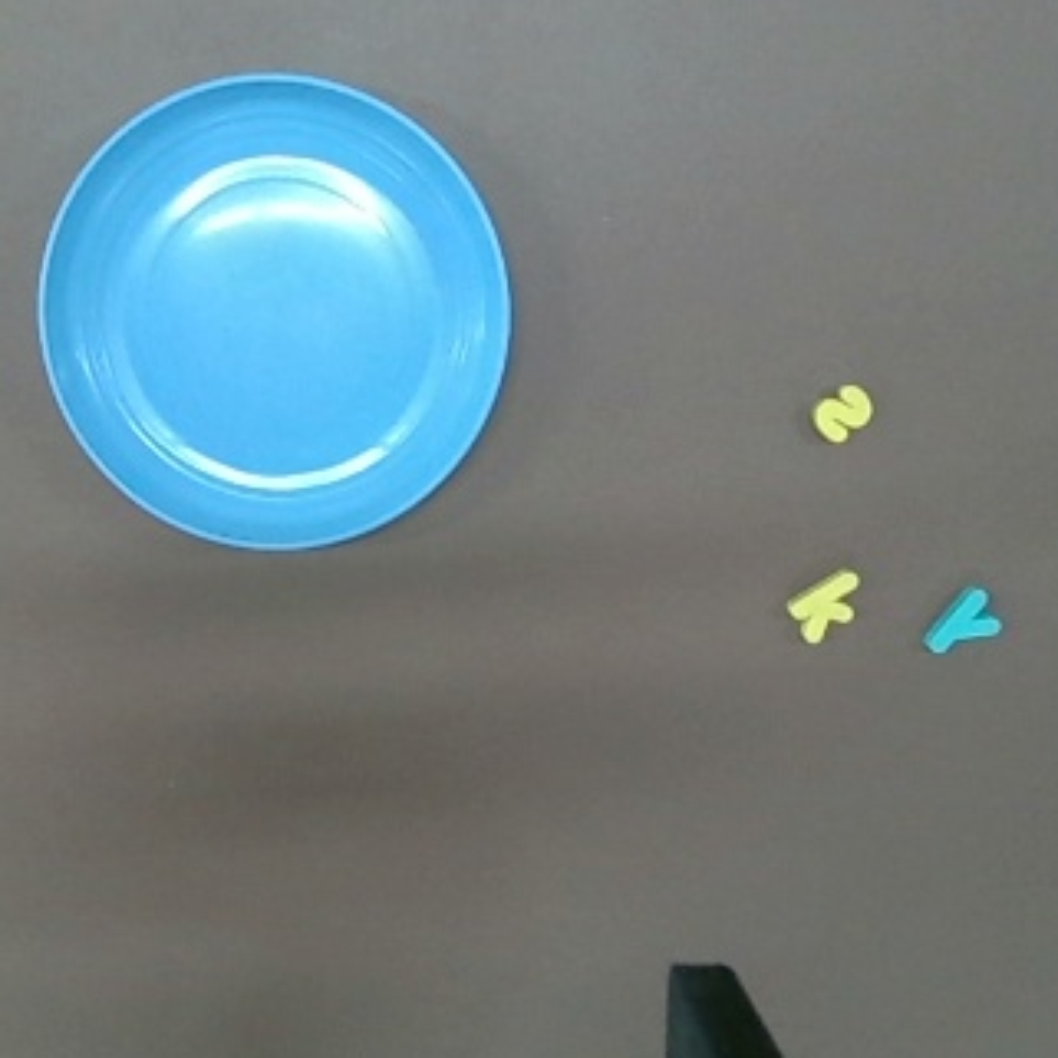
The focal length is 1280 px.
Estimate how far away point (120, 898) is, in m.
0.612
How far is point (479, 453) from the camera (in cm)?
57.0
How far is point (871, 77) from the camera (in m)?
0.537
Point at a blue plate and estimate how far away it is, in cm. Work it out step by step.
Position in the image: (275, 308)
Edge pixels: (275, 77), (275, 548)
Size in the image = 548 - 77 = 471 px
Physical size ≈ 19.8 cm
Depth = focal length × physical size / size in the image = 1280 × 19.8 / 471 = 53.8 cm
